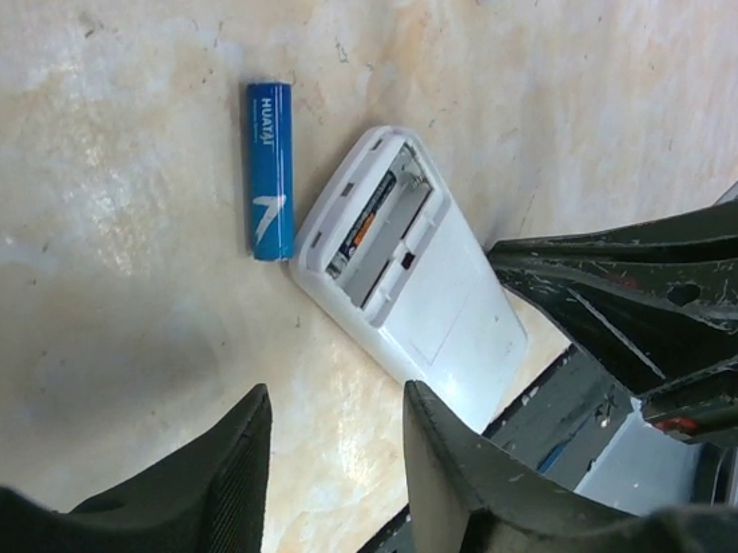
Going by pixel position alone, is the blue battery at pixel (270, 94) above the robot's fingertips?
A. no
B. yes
B.
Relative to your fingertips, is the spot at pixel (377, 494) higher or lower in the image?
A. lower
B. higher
A.
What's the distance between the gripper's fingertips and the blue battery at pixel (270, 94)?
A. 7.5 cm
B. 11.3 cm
A.
